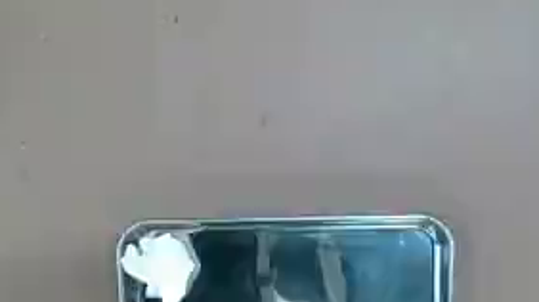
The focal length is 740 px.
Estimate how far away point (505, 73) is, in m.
0.573
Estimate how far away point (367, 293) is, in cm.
60.0
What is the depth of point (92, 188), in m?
0.591
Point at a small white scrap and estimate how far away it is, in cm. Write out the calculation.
Location: (165, 264)
Opposite edges: (142, 239), (189, 289)
Size in the image = sqrt((189 - 142)^2 + (289 - 239)^2) = 69 px
Actual size: about 5.5 cm
Distance from the camera = focal length * actual size / size in the image = 740 * 5.5 / 69 = 59.0 cm
